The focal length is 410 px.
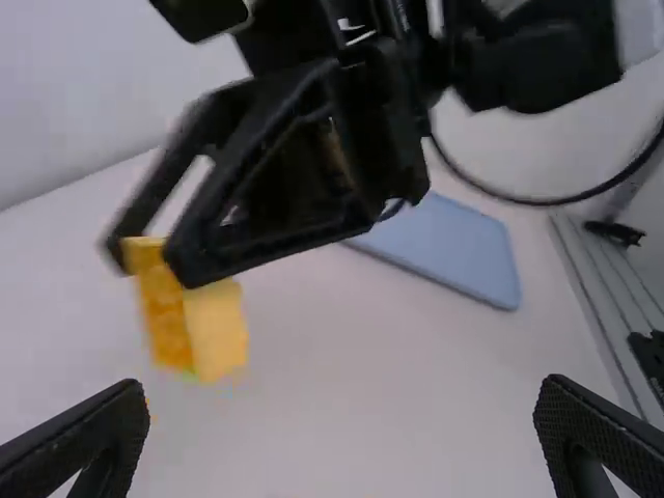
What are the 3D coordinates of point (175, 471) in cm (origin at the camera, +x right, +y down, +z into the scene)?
(-10.5, 13.9, 25.6)

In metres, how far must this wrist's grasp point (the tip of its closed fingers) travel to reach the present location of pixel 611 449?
0.053

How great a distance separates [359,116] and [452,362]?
0.331 meters

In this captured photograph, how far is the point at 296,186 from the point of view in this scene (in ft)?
0.490

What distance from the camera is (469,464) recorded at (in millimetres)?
325

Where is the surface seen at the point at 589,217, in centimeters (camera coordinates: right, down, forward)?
(52.6, -7.5, 84.9)

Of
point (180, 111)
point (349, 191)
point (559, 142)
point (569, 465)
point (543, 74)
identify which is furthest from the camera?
point (559, 142)

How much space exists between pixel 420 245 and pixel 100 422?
0.537m

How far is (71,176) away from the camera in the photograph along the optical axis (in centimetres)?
48.2

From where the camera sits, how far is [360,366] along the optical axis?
374mm

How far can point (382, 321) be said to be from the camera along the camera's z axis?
0.435 m

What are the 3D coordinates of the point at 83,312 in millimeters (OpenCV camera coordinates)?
(-211, 49, 330)

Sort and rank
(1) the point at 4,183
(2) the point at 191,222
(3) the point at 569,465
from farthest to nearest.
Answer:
(1) the point at 4,183
(2) the point at 191,222
(3) the point at 569,465

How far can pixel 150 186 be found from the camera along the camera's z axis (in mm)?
144

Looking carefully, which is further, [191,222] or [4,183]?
[4,183]

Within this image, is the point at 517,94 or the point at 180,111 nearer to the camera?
the point at 517,94

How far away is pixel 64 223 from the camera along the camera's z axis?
0.410 meters

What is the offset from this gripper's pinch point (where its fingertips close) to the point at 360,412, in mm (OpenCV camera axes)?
(16, 97, 238)

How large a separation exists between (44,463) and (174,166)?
0.110 metres

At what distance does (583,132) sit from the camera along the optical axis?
0.779 m

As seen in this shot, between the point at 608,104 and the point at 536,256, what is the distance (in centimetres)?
32.9

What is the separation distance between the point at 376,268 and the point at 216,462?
0.993 ft

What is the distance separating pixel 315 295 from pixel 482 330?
7.99 inches

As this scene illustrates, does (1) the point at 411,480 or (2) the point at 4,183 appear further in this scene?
(2) the point at 4,183

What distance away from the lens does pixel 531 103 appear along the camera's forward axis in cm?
19.6

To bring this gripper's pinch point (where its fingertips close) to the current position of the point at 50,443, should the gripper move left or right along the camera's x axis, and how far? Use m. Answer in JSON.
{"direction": "left", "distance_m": 0.047}

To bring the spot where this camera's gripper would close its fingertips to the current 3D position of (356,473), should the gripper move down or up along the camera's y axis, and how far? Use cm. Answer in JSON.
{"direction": "down", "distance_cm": 12.5}
